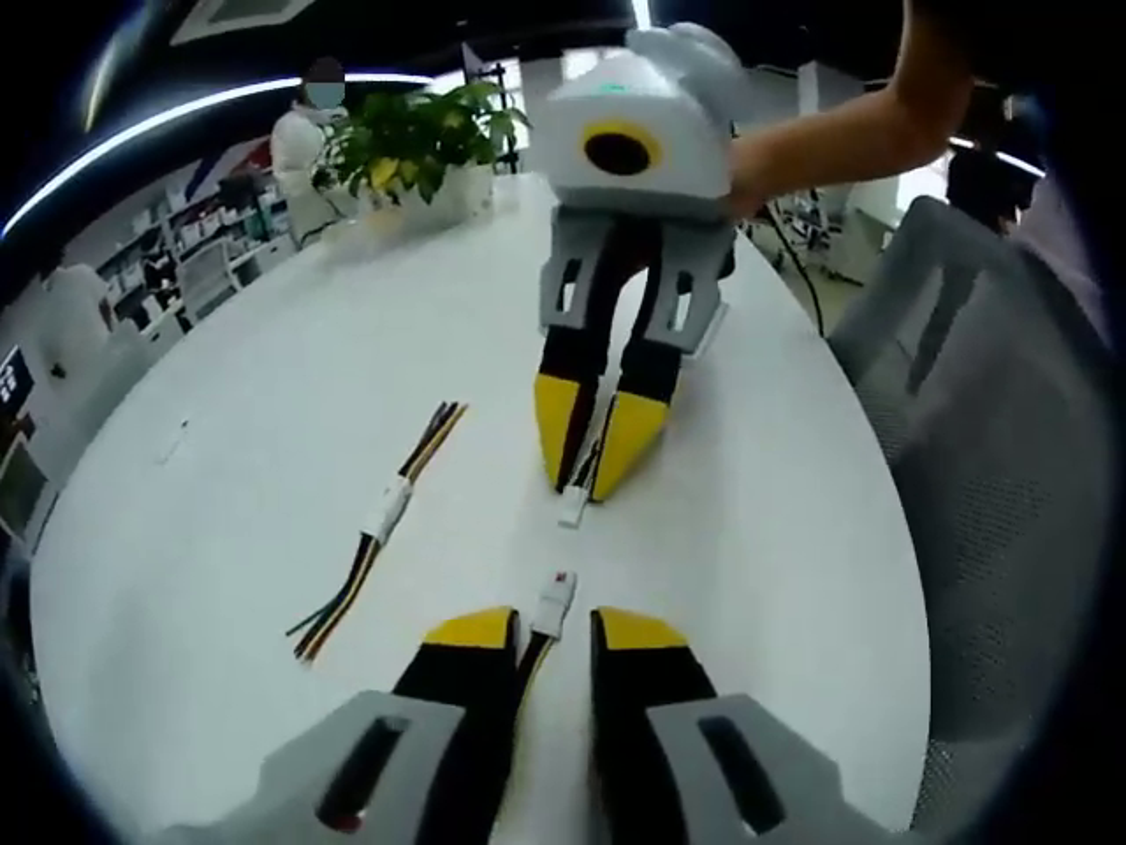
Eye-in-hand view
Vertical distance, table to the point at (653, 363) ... 5.2 centimeters
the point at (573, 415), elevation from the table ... 3.0 centimeters
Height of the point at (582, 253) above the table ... 8.4 centimeters
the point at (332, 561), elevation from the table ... 0.0 centimeters
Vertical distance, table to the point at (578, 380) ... 4.2 centimeters
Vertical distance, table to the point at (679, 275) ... 8.0 centimeters
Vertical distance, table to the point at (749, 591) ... 0.0 centimeters
